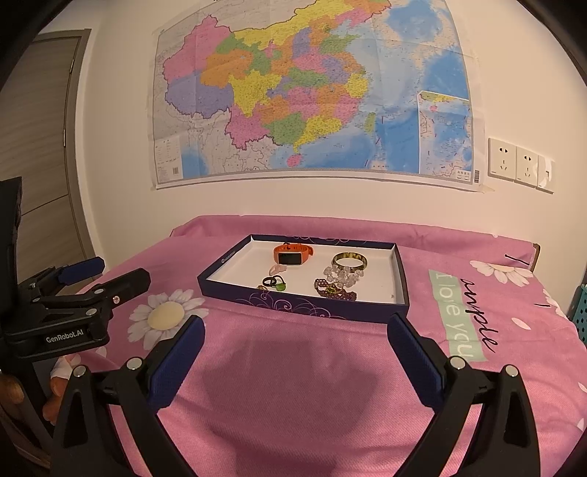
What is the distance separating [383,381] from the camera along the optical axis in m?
0.180

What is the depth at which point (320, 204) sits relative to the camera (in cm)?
50.9

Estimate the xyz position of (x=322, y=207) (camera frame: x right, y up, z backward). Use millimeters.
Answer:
(64, 107, -510)

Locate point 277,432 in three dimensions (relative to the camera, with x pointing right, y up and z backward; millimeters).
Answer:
(-14, -147, -142)

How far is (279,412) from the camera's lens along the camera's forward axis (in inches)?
6.33

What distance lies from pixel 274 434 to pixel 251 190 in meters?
0.520

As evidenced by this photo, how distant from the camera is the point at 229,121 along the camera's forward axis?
19.07 inches

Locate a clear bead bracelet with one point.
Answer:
[341, 274]

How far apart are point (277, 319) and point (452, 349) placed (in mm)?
220

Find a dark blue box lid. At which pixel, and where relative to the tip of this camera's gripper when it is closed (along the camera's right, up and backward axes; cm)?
(301, 306), offset (0.7, -2.9, -14.7)

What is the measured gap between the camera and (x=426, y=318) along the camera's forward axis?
0.250 m

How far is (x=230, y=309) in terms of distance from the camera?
29.7cm

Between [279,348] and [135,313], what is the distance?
0.236m

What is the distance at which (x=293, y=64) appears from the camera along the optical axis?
37.6cm

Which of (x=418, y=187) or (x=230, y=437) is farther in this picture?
(x=418, y=187)

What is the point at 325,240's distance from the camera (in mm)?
430

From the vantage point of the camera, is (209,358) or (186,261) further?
(186,261)

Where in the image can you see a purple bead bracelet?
(334, 290)

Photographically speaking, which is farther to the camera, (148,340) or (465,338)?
(148,340)

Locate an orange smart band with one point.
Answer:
(292, 254)

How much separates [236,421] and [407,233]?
18.05 inches
